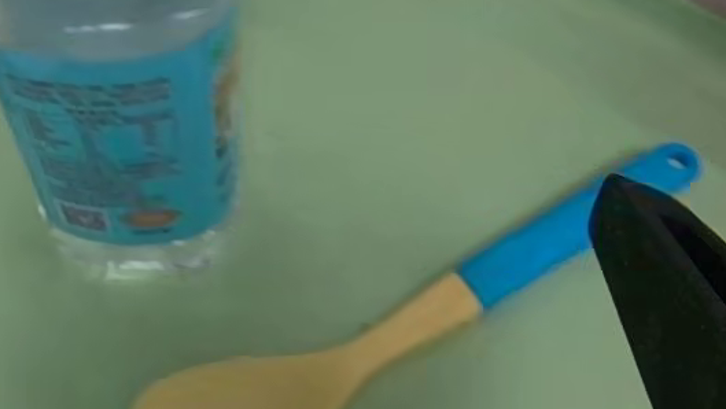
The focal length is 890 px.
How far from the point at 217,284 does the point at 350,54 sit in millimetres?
95

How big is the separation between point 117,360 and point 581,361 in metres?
0.129

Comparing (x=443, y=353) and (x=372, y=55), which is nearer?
(x=443, y=353)

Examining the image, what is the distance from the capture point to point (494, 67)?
310 millimetres

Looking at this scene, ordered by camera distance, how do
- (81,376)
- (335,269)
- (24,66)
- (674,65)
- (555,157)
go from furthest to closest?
1. (674,65)
2. (555,157)
3. (335,269)
4. (81,376)
5. (24,66)

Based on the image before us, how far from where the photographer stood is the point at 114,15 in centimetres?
16.2

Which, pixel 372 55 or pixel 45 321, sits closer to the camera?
pixel 45 321

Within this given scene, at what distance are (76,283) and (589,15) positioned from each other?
0.633 ft

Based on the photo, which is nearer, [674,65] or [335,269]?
[335,269]

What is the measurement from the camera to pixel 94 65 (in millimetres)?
169

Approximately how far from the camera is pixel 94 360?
0.245 meters

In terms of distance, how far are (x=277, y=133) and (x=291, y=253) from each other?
0.141 feet

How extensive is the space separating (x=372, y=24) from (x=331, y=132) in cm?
4.7

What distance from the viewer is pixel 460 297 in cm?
25.4

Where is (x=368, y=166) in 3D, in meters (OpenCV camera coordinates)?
(0.000, -0.012, 0.286)

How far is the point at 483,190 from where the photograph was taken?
28.6 centimetres

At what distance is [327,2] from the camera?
0.317 meters

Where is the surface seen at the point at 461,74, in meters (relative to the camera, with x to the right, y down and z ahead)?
(0.030, -0.042, 0.307)

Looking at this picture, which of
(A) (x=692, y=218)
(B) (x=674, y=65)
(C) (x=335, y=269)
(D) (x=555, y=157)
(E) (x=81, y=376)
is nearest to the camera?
(A) (x=692, y=218)

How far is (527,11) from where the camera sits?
322mm

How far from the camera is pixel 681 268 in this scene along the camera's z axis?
0.107 metres

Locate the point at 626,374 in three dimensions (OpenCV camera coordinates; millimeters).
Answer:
(70, 47, 263)

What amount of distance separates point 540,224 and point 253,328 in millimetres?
85
